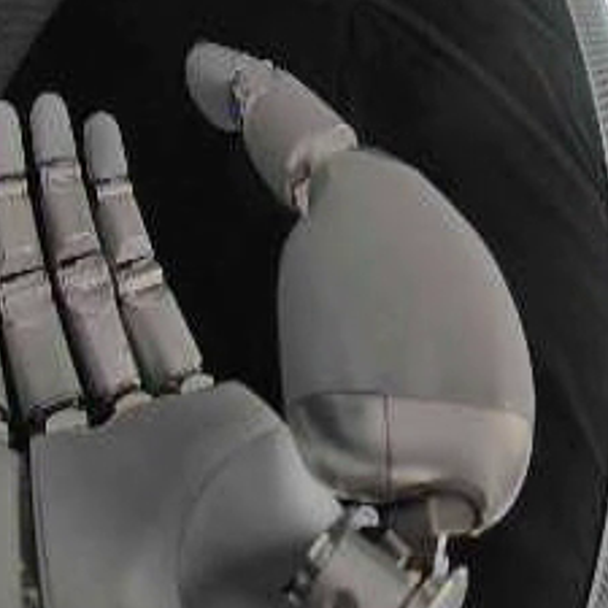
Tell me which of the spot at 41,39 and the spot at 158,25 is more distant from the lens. the spot at 158,25
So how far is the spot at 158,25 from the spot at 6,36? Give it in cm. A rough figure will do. approx. 13cm
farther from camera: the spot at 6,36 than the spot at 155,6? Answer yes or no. no
